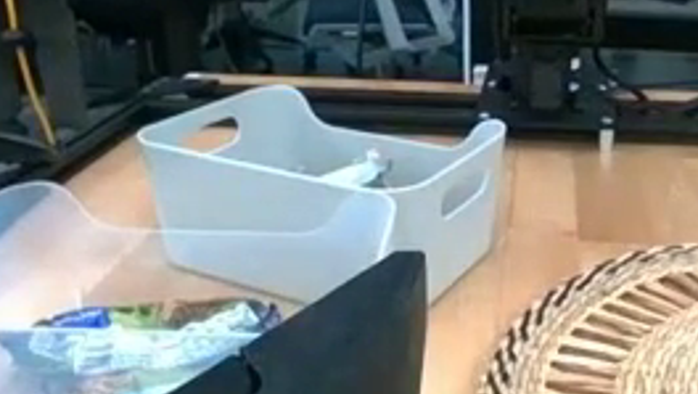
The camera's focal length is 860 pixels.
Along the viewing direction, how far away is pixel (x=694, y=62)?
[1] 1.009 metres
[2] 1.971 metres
[1]
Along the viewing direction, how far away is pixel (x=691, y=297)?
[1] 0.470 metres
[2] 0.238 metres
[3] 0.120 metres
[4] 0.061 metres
[1]
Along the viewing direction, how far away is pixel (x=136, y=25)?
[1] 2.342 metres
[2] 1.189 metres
[1]
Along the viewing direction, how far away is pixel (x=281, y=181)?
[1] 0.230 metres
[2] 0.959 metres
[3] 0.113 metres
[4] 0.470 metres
[4]
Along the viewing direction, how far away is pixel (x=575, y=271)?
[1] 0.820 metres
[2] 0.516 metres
[2]
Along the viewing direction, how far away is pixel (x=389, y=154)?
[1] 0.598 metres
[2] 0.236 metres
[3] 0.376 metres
[1]
